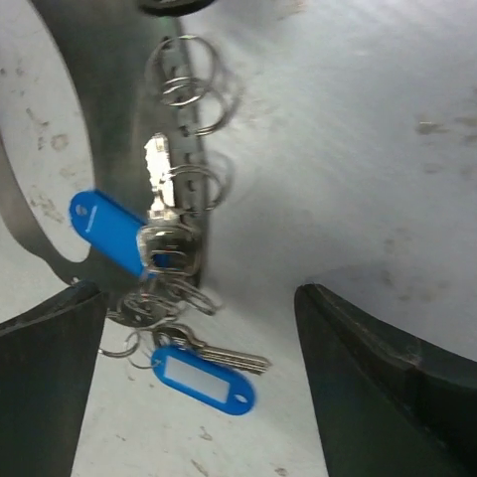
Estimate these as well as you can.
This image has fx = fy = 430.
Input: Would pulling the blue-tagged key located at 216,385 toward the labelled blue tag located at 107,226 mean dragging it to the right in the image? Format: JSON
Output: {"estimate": "no"}
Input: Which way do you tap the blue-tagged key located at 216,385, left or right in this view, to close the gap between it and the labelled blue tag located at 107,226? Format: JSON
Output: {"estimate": "left"}
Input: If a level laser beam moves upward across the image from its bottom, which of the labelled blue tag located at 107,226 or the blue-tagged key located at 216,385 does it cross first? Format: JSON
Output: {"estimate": "the blue-tagged key"}
